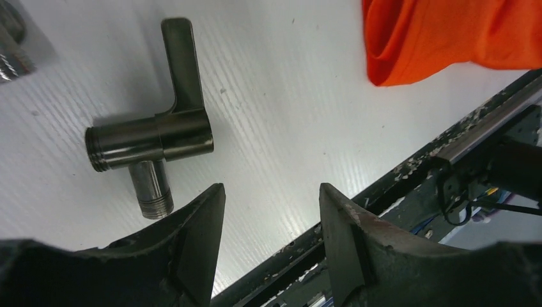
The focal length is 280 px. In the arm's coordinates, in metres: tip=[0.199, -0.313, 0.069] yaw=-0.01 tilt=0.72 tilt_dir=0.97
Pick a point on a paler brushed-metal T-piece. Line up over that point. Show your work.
Paler brushed-metal T-piece: pixel (170, 135)
Where the gripper would land: (235, 157)
Offset right in the picture ≈ -0.045 m
Offset up in the picture ≈ 0.027 m
Picture right, in the arm's axes = (cos(yaw), sin(yaw)) = (cos(-0.01), sin(-0.01)) = (1.000, -0.010)
Picture up, in the arm's axes = (-sin(yaw), cos(yaw)) = (0.010, 1.000)
Move = offset right · picture right + offset up · picture up = -0.045 · (1.000, -0.010) + 0.027 · (0.010, 1.000) = (-0.045, 0.027) m
Goal = tip + move = (0.199, -0.313) + (-0.045, 0.027) = (0.154, -0.286) m
Distance to move = √((-0.045)² + 0.027²) = 0.052 m
Lined up to begin with (within 0.02 m)? 0.052 ≥ 0.02, so no
